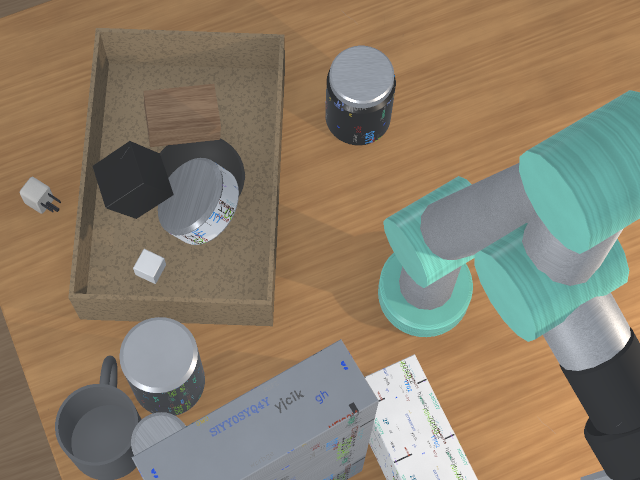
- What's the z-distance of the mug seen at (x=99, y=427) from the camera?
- 4.4ft
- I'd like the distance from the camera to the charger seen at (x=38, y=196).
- 4.6ft
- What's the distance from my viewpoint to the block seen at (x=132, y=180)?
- 4.4ft
